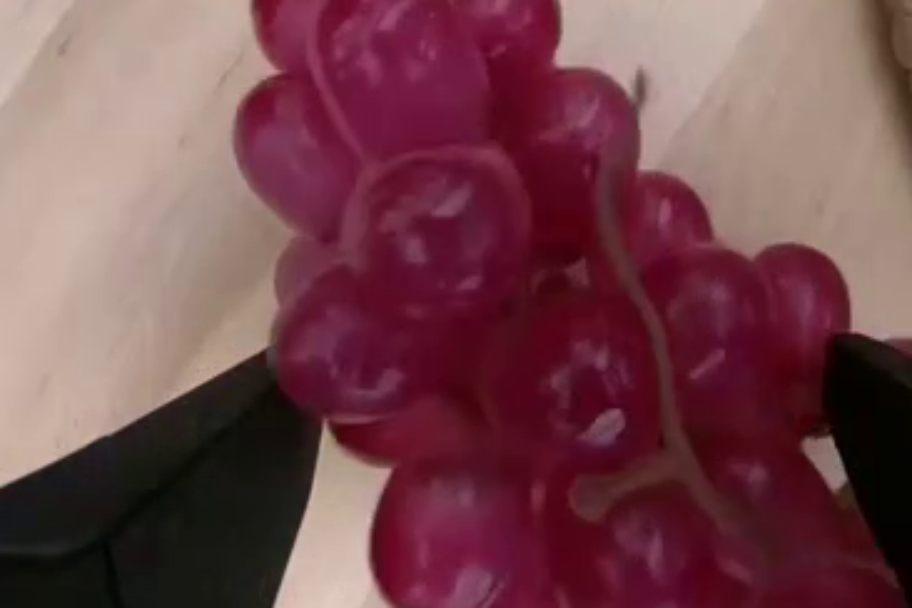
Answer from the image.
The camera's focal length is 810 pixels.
My fingers vs the grapes at (x=551, y=392): how far apart, left to right? Tell me briefly.
Best guess: 6mm left.
